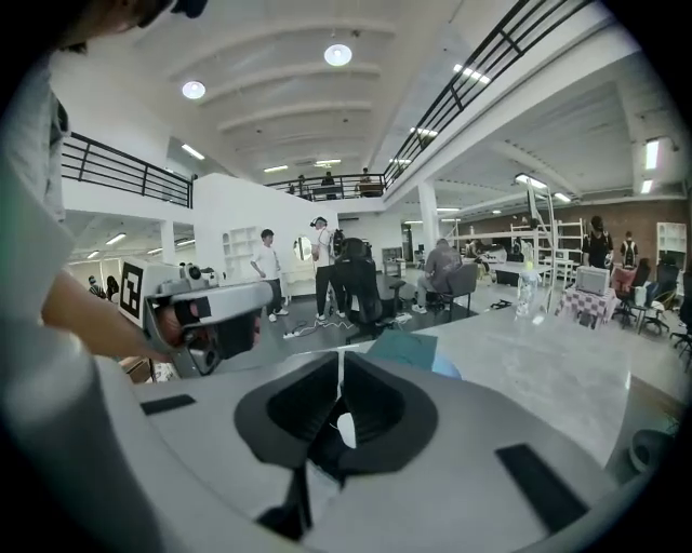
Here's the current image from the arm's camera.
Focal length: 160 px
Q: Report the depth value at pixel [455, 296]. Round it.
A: The depth is 175cm.
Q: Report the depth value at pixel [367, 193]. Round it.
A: The depth is 540cm.
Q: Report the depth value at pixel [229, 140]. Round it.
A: The depth is 447cm.
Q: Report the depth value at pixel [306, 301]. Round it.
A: The depth is 384cm.
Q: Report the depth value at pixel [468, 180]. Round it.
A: The depth is 320cm.
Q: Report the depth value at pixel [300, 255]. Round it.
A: The depth is 386cm.
